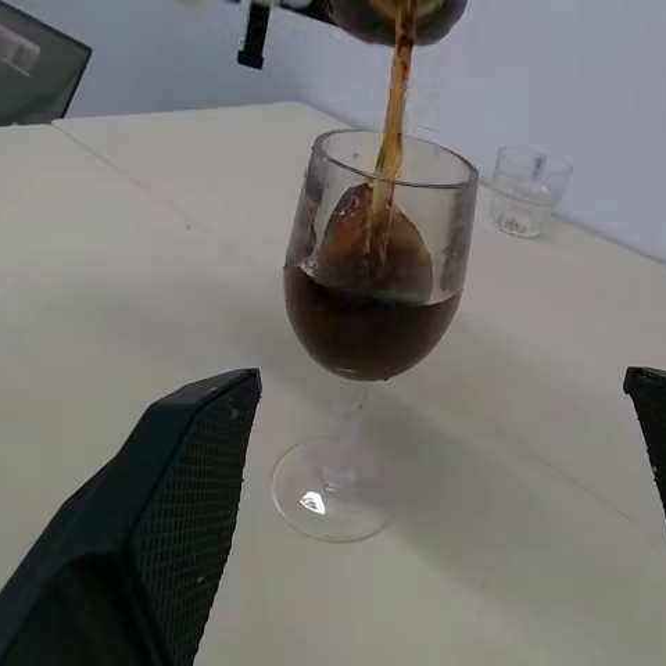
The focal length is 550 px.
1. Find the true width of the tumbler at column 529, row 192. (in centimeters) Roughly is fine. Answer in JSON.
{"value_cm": 7}
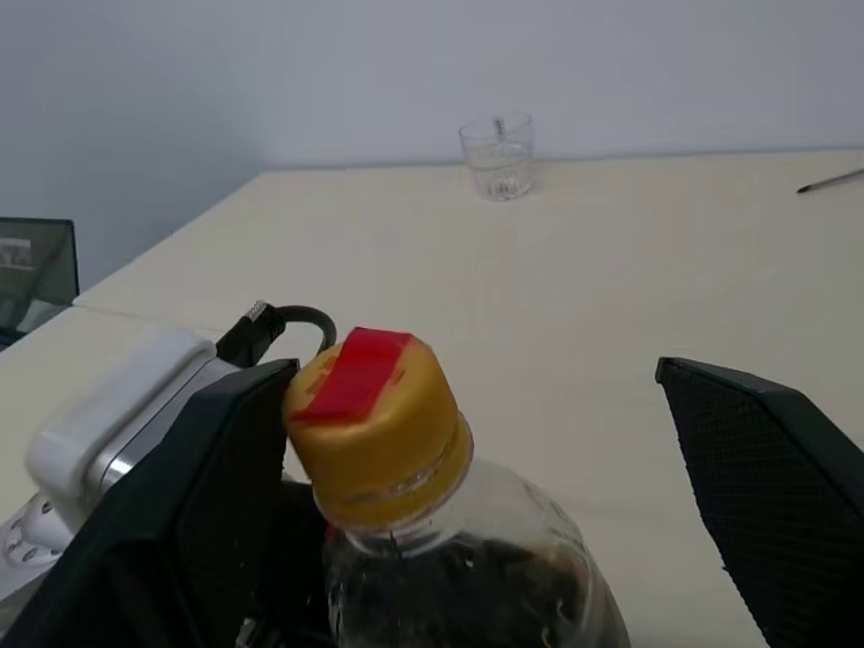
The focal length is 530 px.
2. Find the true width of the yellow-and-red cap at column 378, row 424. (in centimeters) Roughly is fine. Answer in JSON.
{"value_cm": 3}
